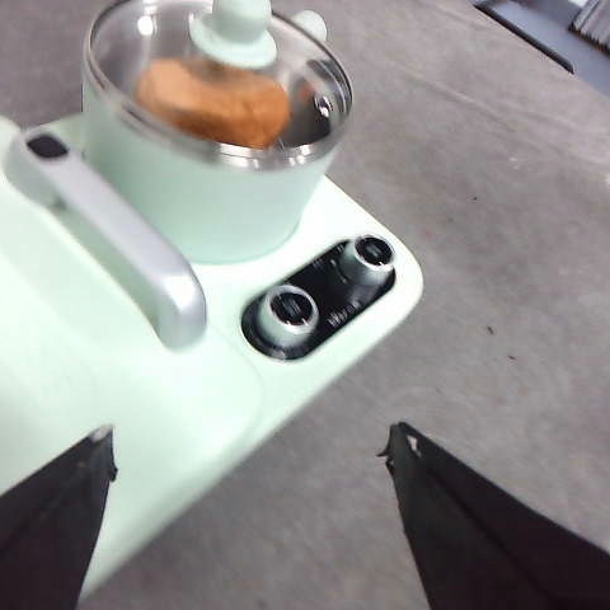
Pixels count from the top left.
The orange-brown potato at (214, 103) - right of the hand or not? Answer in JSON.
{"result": false}
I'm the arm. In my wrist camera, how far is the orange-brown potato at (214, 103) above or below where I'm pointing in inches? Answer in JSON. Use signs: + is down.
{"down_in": -2.5}
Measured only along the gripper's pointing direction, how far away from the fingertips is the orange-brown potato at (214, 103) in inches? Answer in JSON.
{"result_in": 9.6}
